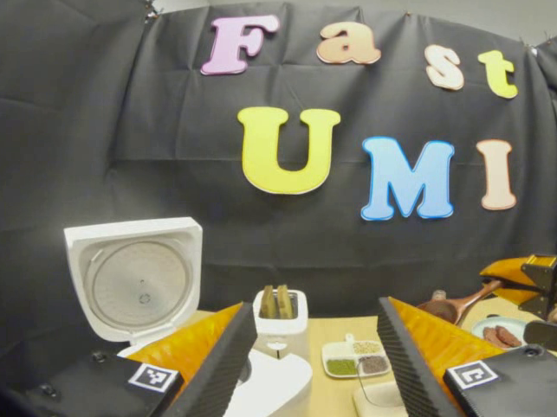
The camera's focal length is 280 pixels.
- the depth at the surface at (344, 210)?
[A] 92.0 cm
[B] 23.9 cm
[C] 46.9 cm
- [A] 92.0 cm
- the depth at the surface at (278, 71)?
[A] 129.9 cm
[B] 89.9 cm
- [B] 89.9 cm
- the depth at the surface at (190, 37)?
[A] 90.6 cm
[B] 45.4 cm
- [A] 90.6 cm
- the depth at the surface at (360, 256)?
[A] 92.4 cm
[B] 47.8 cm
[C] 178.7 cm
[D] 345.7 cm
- [A] 92.4 cm
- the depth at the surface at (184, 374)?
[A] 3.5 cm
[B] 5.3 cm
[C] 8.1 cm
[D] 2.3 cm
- [C] 8.1 cm
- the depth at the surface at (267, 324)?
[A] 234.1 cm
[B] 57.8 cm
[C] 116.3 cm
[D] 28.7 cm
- [B] 57.8 cm
